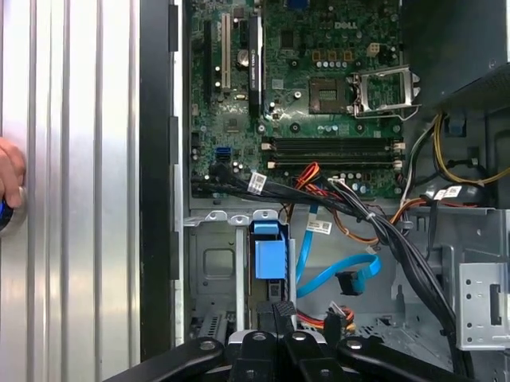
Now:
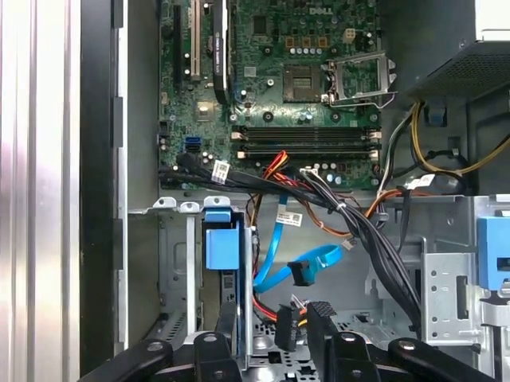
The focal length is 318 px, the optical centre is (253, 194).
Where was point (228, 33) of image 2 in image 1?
[263, 49]
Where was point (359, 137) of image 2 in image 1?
[383, 147]
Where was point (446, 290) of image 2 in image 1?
[480, 298]
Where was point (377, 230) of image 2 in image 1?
[405, 239]
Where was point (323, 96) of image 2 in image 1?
[348, 108]
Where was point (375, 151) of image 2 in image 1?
[399, 162]
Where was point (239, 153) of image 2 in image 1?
[269, 164]
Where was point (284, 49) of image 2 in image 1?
[311, 62]
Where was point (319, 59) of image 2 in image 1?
[343, 72]
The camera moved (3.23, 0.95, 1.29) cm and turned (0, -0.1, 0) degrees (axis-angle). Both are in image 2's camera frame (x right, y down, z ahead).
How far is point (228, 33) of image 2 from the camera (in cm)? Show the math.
Same point in image 1: (263, 49)
Lens distortion: small
Without the rotation = (263, 49) rotated by (0, 0.1, 0) degrees = (264, 49)
Parallax in x = 264 - 228 = 36 px
Pixels from centre = 264 - 253 = 11 px
Depth = (focal length · move right - pixels from centre · move ahead) / parallax = (318 · 3.23 - 11 · 1.29) / 36 = (1027.14 - 14.19) / 36 = 1012.95 / 36 = 28.1 cm
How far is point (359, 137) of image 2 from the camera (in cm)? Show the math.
Same point in image 1: (383, 147)
Lens distortion: small
Without the rotation = (383, 147) rotated by (0, 0.1, 0) degrees = (384, 147)
Parallax in x = 384 - 359 = 25 px
Pixels from centre = 384 - 253 = 131 px
Depth = (focal length · move right - pixels from centre · move ahead) / parallax = (318 · 3.23 - 131 · 1.29) / 25 = (1027.14 - 168.99) / 25 = 858.15 / 25 = 34.3 cm
